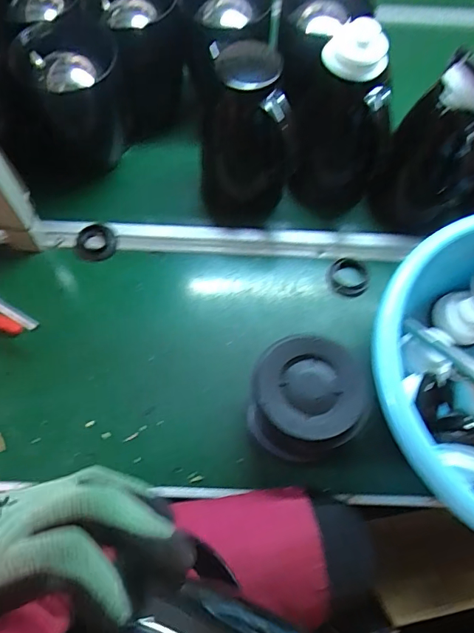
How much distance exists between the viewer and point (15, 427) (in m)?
0.566

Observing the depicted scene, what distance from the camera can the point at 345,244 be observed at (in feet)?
2.274

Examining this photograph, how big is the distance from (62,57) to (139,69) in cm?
15.5

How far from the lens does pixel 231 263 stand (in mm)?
682

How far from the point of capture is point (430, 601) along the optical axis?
54.8 cm

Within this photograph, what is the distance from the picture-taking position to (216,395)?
1.949 feet

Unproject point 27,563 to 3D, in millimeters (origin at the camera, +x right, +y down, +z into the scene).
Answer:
(-95, 111, 209)

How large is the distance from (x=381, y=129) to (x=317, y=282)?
21.6 centimetres

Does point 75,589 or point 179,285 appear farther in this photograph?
point 179,285

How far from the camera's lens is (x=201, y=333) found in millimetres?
630

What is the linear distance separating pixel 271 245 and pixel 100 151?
0.296 m

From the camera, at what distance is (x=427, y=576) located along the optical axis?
59.3 cm

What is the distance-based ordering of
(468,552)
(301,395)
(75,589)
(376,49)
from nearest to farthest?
(75,589), (301,395), (376,49), (468,552)

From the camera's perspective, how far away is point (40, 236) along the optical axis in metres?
0.675

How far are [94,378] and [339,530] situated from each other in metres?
0.347

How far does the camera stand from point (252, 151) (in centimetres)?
65.2

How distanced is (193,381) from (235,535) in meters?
0.205

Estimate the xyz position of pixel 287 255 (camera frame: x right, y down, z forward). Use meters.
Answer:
(0.076, -0.091, 0.694)

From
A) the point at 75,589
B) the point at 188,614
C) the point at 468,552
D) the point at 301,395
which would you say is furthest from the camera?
the point at 468,552

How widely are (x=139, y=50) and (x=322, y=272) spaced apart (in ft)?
1.376

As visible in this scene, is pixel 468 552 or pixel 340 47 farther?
pixel 468 552

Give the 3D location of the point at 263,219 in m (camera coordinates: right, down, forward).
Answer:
(0.040, -0.146, 0.699)

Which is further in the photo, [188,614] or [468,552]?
[468,552]
